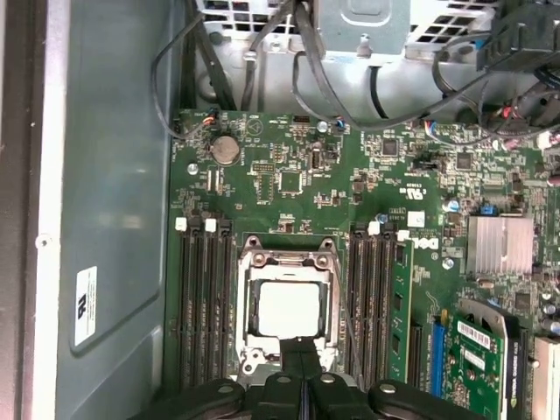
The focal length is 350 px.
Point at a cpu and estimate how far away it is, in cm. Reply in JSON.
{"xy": [289, 308], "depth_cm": 25.0}
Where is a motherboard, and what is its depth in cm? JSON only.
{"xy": [297, 184], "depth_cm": 25.9}
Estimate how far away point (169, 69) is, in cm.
24.6
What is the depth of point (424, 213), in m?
0.26
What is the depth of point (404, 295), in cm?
23.6
